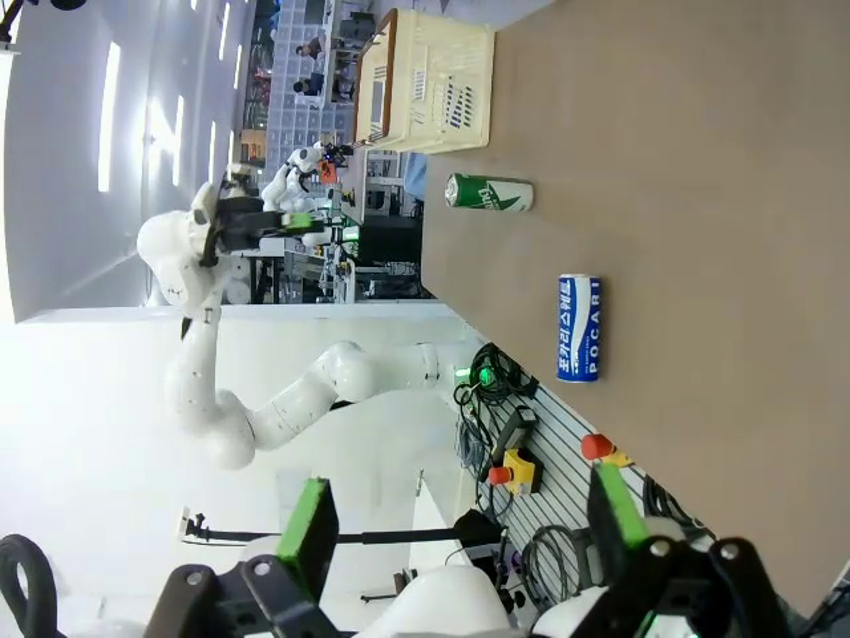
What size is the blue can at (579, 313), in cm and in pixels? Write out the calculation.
Real span ≈ 12.9 cm
Opposite edges: (578, 382), (580, 276)
Apparent span = sqrt((580 - 578)^2 + (382 - 276)^2) = 106 px
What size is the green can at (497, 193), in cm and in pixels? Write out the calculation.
Real span ≈ 14.0 cm
Opposite edges: (445, 189), (532, 196)
Apparent span = sqrt((532 - 445)^2 + (196 - 189)^2) = 87 px
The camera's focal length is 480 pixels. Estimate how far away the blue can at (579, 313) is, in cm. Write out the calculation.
Depth = focal length * real span / apparent span = 480 * 12.9 / 106 = 58.4 cm
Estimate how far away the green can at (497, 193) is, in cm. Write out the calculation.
Depth = focal length * real span / apparent span = 480 * 14.0 / 87 = 77.2 cm
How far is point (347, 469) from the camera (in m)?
2.10
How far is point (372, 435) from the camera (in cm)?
210.2
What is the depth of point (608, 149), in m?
0.54
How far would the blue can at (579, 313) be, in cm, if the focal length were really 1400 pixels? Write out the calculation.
Depth = focal length * real span / apparent span = 1400 * 12.9 / 106 = 170.4 cm
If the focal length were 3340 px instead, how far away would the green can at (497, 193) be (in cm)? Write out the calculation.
Depth = focal length * real span / apparent span = 3340 * 14.0 / 87 = 537.5 cm
